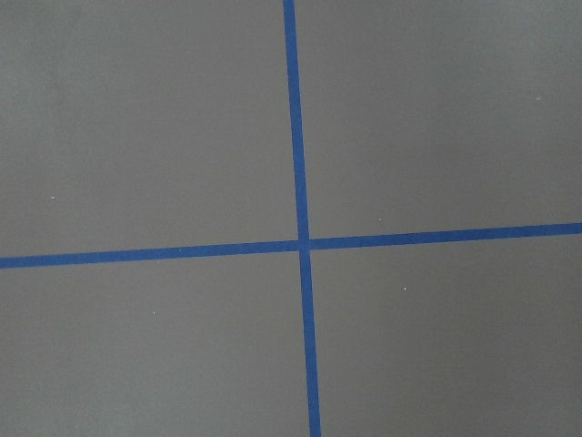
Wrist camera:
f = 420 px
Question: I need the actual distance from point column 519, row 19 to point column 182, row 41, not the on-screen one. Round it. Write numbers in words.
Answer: Thirty-one centimetres.

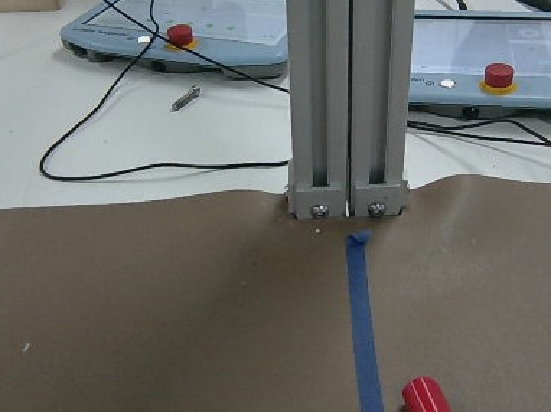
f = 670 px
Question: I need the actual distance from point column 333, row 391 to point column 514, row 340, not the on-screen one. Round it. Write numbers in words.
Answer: Nine centimetres.

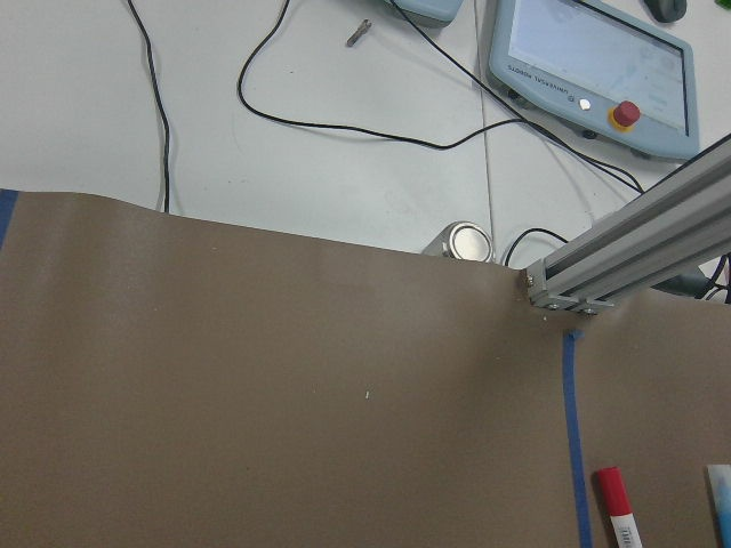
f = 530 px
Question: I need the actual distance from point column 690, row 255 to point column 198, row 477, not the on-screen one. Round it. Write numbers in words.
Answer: Thirty-three centimetres.

